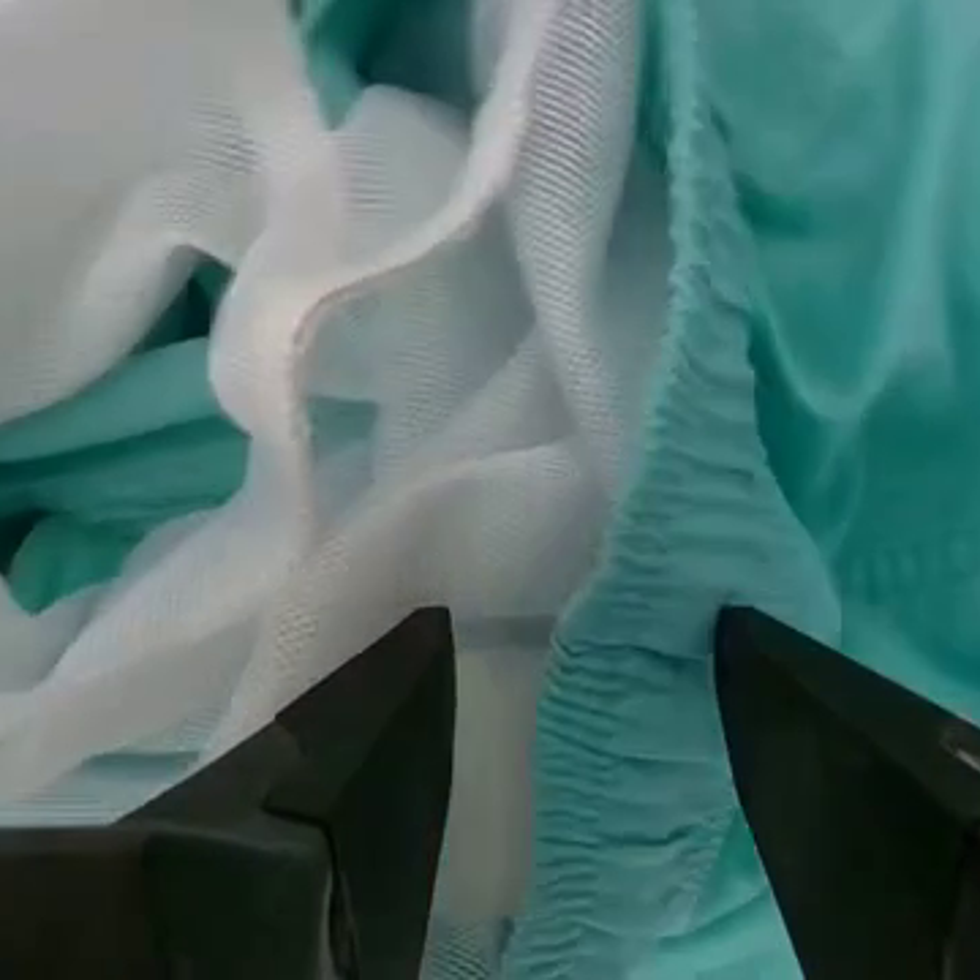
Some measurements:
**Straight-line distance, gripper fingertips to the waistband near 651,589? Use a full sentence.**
From the fingertips, the distance to the waistband near 651,589 comes to 1.3 cm.

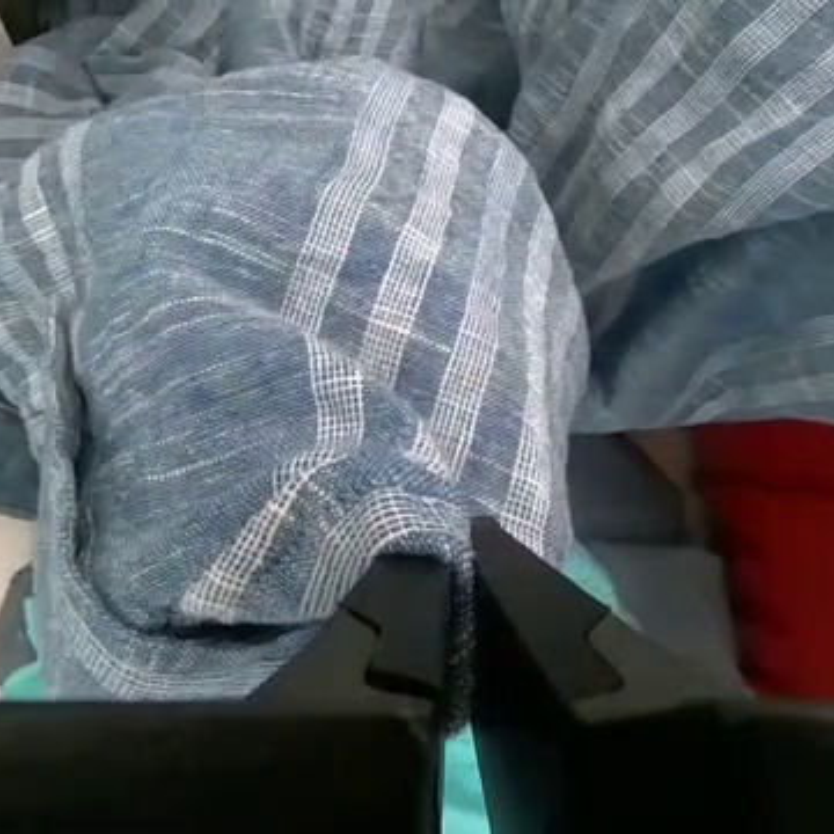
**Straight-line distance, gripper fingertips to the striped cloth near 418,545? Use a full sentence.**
From the fingertips, the distance to the striped cloth near 418,545 comes to 2.1 cm.

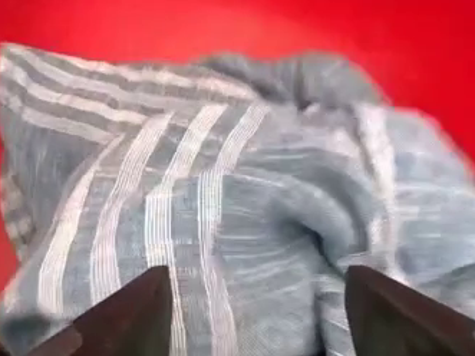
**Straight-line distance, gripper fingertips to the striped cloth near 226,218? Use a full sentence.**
From the fingertips, the distance to the striped cloth near 226,218 comes to 5.8 cm.

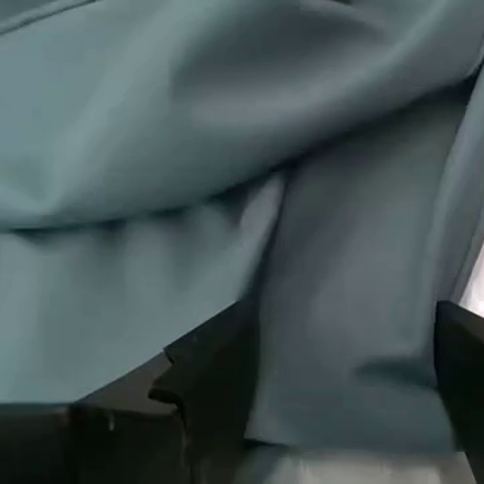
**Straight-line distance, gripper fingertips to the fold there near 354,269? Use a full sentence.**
From the fingertips, the distance to the fold there near 354,269 comes to 1.8 cm.

